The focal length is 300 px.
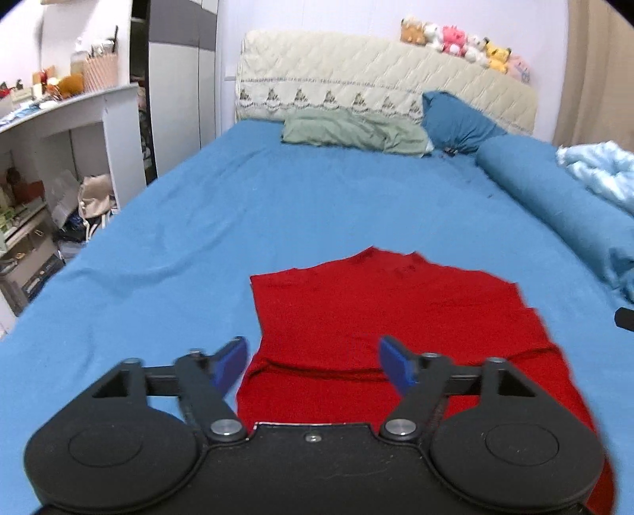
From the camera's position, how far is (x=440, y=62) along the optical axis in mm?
1176

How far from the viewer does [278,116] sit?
1404mm

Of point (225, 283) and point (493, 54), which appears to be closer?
point (225, 283)

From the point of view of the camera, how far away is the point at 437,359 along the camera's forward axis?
3.78 inches

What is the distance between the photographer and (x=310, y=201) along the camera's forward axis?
2.138 feet

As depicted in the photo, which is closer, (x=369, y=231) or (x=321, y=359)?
(x=321, y=359)

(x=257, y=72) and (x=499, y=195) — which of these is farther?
(x=257, y=72)

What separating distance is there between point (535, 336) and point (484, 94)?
1.553m

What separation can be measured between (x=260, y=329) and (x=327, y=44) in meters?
1.543

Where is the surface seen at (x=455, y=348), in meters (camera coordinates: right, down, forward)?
(0.176, 0.096, 0.326)

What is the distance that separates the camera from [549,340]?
12.83 inches

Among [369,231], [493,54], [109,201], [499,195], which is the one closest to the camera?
[369,231]

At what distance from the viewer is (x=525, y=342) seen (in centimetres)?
32.7

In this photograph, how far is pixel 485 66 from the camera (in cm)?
115.9

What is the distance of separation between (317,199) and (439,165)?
0.663m

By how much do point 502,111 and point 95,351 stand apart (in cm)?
196.4

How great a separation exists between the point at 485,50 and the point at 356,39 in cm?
80.8

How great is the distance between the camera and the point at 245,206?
0.596 metres

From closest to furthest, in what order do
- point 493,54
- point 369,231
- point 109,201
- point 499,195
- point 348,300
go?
point 348,300 < point 369,231 < point 109,201 < point 499,195 < point 493,54

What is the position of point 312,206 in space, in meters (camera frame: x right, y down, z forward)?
(-0.007, -0.144, 0.627)

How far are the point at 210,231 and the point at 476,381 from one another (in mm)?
500

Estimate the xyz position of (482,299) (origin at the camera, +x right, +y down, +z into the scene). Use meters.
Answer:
(0.264, 0.043, 0.403)

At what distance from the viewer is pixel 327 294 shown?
0.393 m
